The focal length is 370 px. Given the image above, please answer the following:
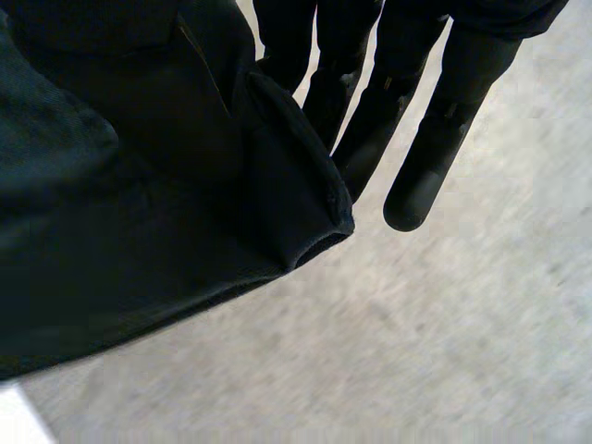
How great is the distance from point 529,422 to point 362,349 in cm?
28.9

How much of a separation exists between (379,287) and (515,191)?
1.056 feet

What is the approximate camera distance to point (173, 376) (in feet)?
2.131

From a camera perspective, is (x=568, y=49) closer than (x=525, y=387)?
No

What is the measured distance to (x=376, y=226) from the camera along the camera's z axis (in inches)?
27.30

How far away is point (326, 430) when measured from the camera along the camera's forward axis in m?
0.609

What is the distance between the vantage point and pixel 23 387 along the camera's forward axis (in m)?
0.666

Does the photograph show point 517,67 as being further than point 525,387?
Yes

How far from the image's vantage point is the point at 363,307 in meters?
0.656

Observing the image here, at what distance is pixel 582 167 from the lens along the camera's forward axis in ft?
2.282

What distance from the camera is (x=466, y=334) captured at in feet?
2.072

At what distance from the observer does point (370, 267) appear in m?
0.674

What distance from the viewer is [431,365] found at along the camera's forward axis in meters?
0.622

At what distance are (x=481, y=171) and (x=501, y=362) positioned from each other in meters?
0.349

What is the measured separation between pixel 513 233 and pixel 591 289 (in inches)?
6.12

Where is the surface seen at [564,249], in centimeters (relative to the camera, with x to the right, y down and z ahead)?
(49.5, 5.5, 65.7)

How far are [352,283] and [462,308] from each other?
196 millimetres

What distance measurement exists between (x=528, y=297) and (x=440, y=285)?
0.153 m

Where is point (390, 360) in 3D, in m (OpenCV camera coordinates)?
(0.170, 0.245, 0.630)

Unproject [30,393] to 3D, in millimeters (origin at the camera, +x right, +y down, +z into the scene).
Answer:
(-479, 320, 661)
